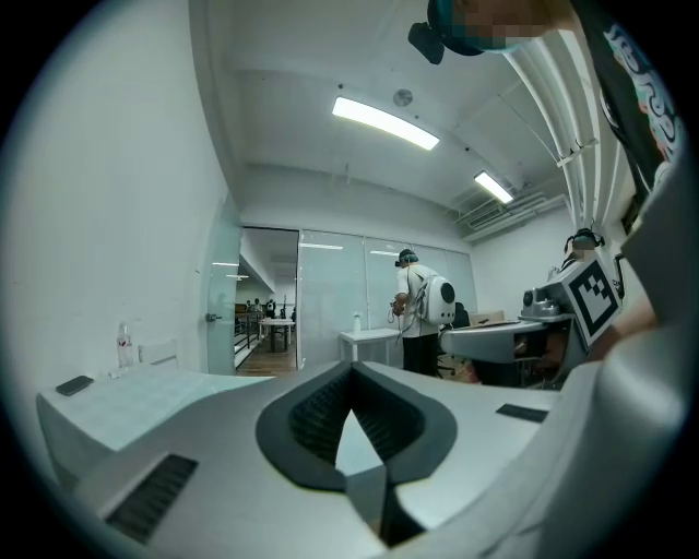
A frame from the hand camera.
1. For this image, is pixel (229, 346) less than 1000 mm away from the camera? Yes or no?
no
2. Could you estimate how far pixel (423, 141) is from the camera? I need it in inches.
Its depth is about 56.9 in.
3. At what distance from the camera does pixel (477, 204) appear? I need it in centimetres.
The depth is 329.3 cm.
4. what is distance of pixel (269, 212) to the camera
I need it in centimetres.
It's roughly 233.1 cm from the lens.
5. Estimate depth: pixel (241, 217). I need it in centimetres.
About 216.1 cm.
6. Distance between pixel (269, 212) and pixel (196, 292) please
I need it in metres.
Around 1.678 m.
